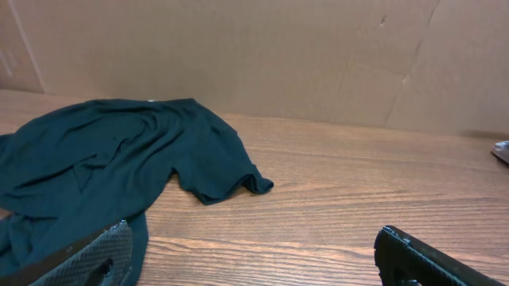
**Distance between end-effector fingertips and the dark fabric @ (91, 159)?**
About 36.3 centimeters

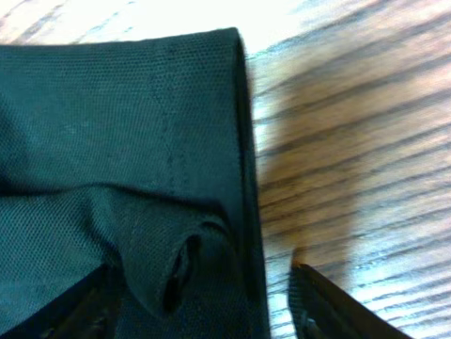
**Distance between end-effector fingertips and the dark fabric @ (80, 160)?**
About 5.3 centimeters

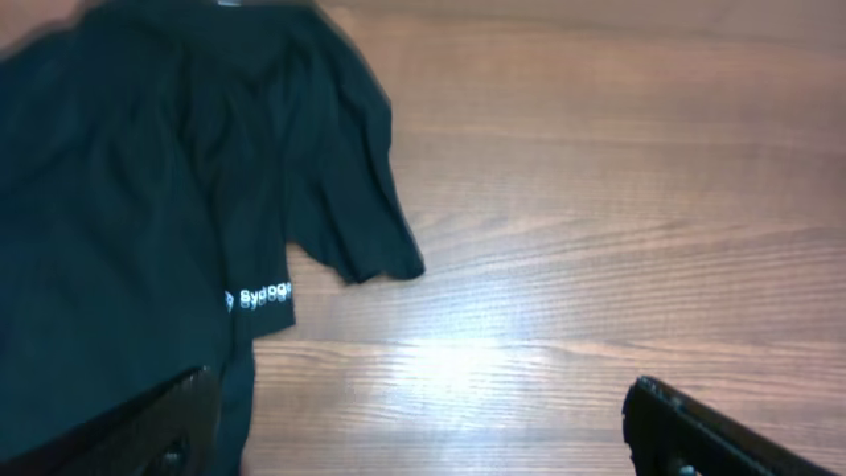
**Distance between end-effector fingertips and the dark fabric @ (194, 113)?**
About 41.2 centimeters

